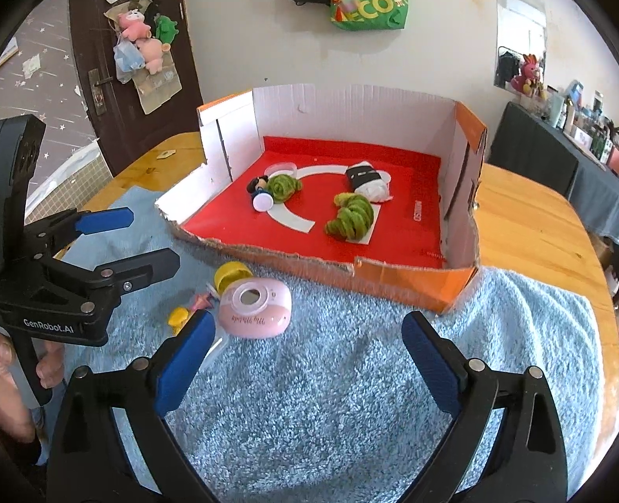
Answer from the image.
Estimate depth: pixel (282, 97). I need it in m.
0.278 m

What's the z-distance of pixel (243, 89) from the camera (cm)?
115.4 cm

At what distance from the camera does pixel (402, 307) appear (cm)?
16.4 cm

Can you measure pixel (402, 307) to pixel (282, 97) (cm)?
29.2 cm

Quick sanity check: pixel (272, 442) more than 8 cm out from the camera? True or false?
True

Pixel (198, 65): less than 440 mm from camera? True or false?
False

